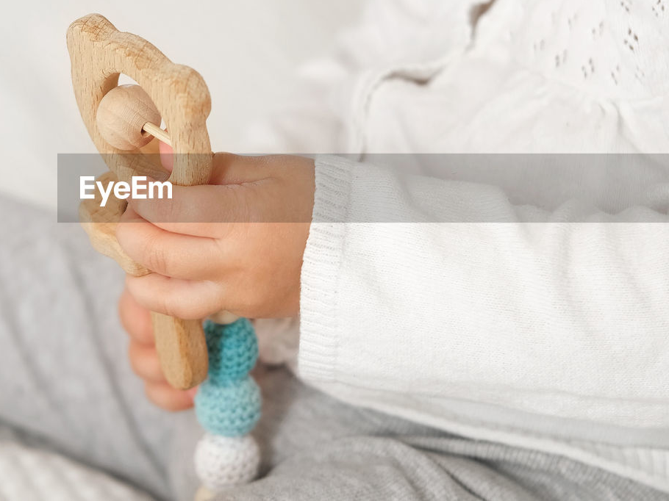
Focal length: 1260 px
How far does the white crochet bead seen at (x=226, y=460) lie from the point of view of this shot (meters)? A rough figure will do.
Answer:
Its depth is about 0.40 meters.
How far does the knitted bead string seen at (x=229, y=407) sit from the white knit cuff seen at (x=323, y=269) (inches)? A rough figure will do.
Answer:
Around 3 inches, point to point.
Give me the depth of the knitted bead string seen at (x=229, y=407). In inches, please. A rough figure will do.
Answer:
About 16 inches.
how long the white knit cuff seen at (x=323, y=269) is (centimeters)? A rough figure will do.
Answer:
Probably 6 centimeters.
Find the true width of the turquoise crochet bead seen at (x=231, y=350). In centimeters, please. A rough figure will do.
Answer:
My estimate is 2 centimeters.
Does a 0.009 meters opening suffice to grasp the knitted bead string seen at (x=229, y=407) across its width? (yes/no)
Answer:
no
